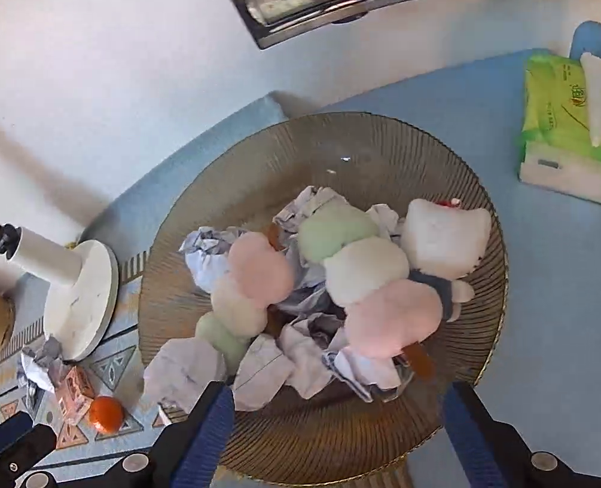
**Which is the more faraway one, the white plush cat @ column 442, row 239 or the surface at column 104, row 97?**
The surface at column 104, row 97

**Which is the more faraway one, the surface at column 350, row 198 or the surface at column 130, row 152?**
The surface at column 130, row 152

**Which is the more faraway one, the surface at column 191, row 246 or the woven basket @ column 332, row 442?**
The surface at column 191, row 246

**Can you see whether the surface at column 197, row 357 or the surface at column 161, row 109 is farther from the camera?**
The surface at column 161, row 109

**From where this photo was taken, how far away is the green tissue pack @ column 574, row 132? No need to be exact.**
Approximately 213 millimetres

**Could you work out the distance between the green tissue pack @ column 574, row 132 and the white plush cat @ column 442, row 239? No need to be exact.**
Approximately 148 millimetres

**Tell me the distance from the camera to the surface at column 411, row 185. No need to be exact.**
Approximately 256 millimetres

